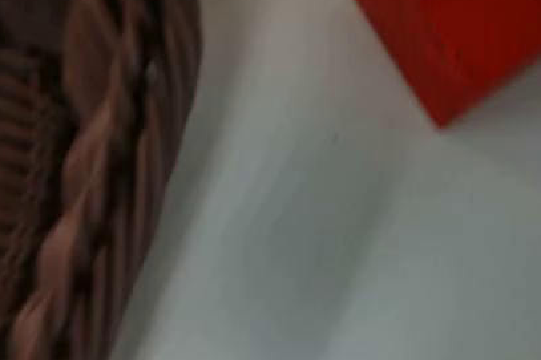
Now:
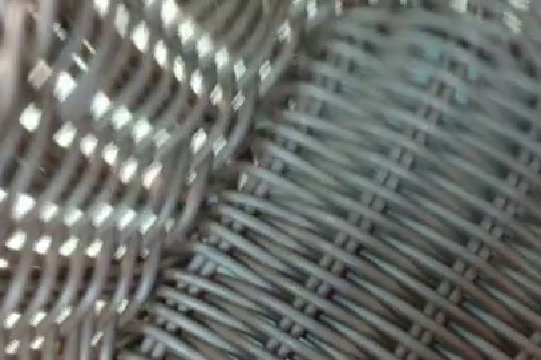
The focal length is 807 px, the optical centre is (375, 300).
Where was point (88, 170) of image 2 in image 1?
out of view
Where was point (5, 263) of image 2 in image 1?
out of view
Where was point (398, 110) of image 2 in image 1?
out of view
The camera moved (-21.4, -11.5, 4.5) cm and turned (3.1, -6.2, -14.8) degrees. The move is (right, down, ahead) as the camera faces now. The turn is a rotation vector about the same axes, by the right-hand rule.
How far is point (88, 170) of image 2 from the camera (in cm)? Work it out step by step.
Match in image 1: out of view, so can't triangulate
Depth by eye ≈ 15.2 cm
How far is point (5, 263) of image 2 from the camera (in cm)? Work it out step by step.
Match in image 1: out of view, so can't triangulate
Depth by eye ≈ 14.9 cm
